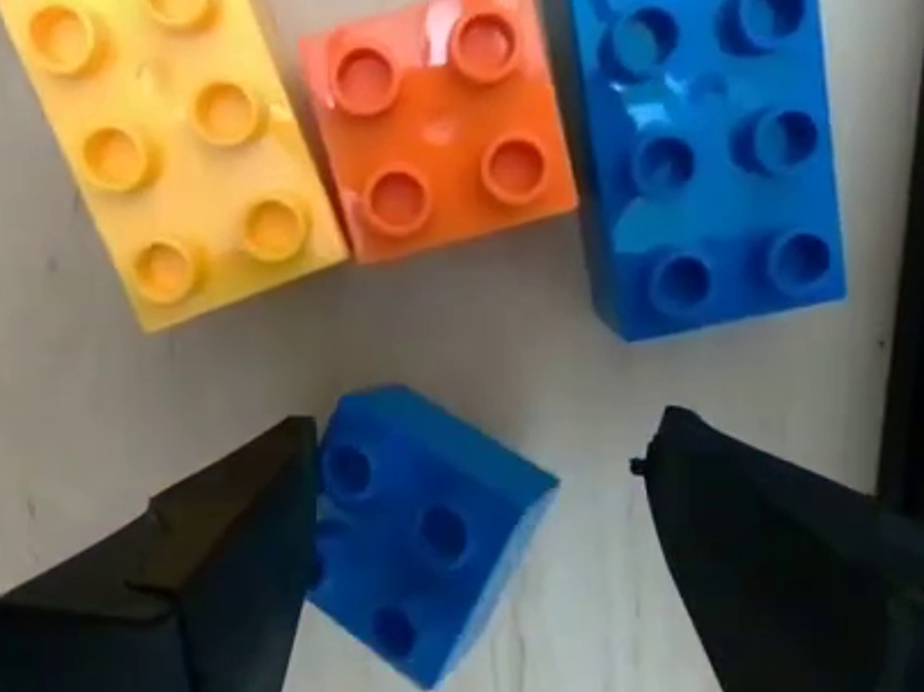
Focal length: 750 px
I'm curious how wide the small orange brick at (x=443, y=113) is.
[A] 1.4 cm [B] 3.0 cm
B
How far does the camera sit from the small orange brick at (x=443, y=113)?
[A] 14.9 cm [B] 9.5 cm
B
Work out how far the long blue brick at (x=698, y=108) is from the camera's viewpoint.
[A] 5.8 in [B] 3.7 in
B
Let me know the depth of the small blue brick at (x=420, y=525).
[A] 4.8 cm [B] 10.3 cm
B
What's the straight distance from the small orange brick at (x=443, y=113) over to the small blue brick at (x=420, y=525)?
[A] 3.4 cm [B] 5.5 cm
B
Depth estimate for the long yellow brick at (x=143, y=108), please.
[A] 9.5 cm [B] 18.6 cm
A
